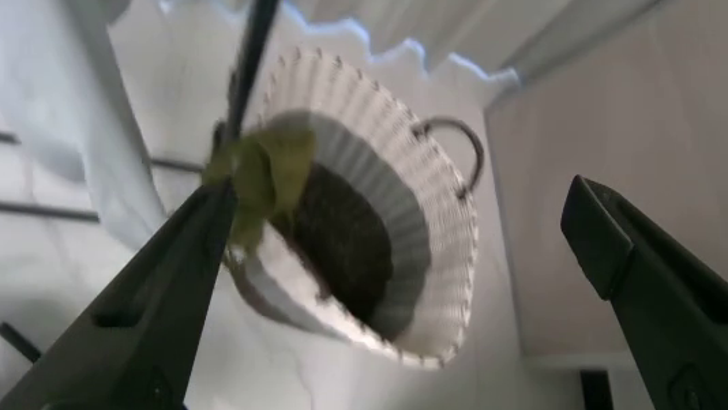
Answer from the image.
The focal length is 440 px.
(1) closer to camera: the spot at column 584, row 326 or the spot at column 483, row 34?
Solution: the spot at column 584, row 326
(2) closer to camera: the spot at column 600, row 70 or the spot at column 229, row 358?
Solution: the spot at column 229, row 358
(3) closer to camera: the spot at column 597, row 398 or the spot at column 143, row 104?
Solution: the spot at column 143, row 104
